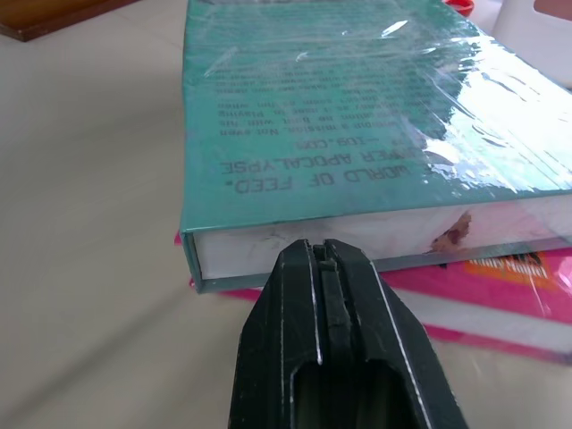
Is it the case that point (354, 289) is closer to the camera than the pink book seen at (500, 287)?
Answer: yes
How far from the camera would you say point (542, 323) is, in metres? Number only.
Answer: 0.108
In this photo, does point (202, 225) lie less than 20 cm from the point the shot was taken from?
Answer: yes
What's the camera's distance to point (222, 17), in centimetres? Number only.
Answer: 18.1
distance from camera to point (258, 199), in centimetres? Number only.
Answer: 9.9
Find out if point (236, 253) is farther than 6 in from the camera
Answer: no
